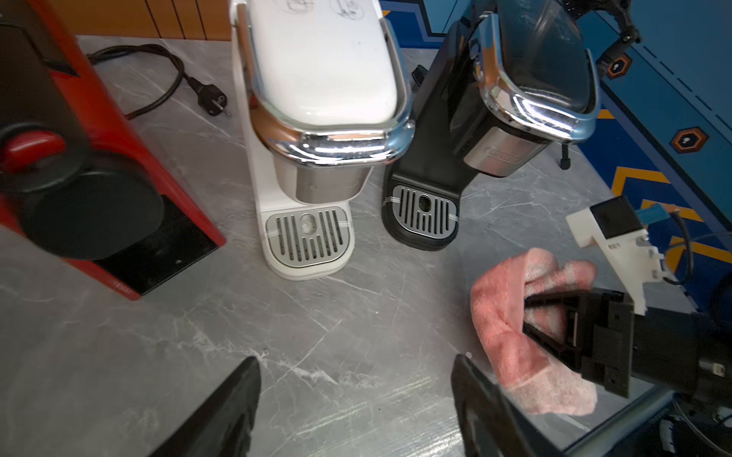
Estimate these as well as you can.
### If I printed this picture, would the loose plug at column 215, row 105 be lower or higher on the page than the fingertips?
Higher

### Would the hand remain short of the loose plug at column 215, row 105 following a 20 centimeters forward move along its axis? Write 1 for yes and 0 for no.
1

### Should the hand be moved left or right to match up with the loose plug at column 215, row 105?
Left

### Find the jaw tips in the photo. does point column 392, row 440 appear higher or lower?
Lower

